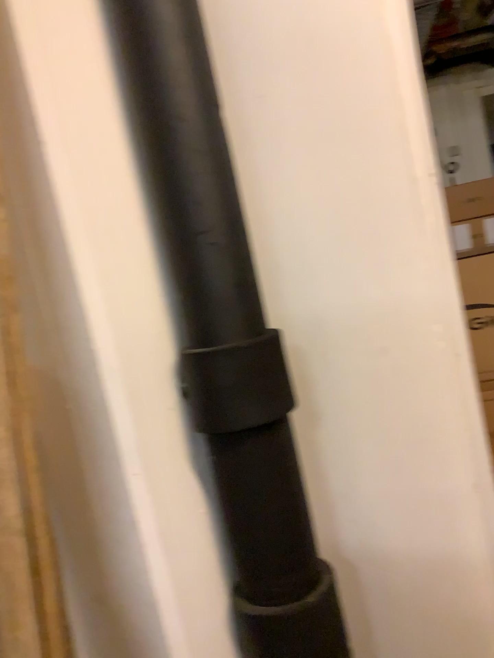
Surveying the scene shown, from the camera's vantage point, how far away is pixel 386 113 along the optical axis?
1.01 m

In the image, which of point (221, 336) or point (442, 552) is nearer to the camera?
point (221, 336)

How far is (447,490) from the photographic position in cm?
110

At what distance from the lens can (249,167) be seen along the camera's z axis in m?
1.15

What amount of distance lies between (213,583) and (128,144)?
834mm

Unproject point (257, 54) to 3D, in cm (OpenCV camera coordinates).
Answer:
(2, -53, 109)

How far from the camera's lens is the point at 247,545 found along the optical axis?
3.23ft

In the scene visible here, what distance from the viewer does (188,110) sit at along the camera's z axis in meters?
0.90

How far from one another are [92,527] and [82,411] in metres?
0.22

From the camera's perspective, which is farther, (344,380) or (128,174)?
(344,380)

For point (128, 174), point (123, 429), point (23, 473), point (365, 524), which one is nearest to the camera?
point (23, 473)

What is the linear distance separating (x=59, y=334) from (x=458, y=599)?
3.17ft

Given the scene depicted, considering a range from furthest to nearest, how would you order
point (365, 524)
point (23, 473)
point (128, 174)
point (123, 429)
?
point (365, 524)
point (128, 174)
point (123, 429)
point (23, 473)

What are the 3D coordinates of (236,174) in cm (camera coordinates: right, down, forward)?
(-2, -31, 118)

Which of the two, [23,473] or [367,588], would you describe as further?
[367,588]

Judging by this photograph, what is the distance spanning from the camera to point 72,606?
1.06 m

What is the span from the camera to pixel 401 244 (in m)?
1.04

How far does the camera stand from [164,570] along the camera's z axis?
94cm

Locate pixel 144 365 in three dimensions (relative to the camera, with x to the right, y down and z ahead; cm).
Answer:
(-18, 8, 96)

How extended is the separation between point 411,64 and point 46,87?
677mm

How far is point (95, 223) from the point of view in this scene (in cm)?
90

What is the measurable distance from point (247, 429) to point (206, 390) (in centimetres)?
10

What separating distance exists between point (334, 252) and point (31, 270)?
1.88 feet
